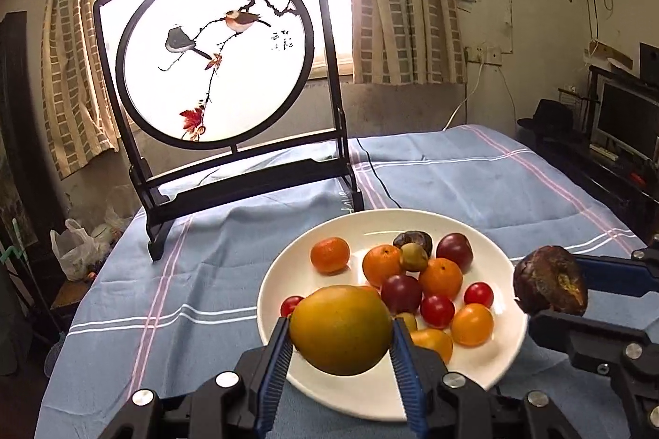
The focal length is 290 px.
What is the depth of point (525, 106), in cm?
104.6
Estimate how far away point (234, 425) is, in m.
0.06
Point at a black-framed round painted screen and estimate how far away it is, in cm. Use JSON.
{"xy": [212, 77], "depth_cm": 32.9}
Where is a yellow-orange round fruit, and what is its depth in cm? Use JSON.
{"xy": [341, 328], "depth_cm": 10.1}
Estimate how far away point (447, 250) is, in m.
0.28
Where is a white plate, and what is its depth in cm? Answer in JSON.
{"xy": [357, 391], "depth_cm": 21.0}
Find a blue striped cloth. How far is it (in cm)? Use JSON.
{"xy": [179, 330], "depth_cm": 26.6}
